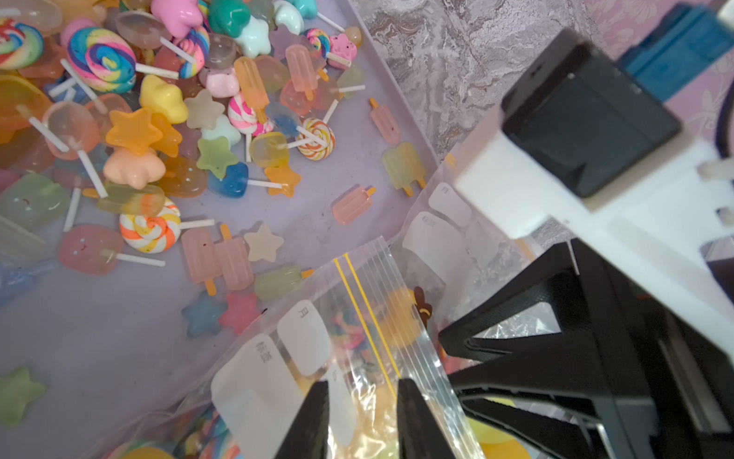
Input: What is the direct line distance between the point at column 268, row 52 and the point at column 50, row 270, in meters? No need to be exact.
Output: 0.16
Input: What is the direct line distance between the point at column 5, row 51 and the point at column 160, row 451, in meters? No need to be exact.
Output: 0.17
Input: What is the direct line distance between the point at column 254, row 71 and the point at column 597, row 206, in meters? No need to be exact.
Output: 0.18
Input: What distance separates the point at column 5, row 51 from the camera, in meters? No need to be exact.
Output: 0.13
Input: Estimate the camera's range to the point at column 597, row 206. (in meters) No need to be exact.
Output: 0.08
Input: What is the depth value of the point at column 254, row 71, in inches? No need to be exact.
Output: 7
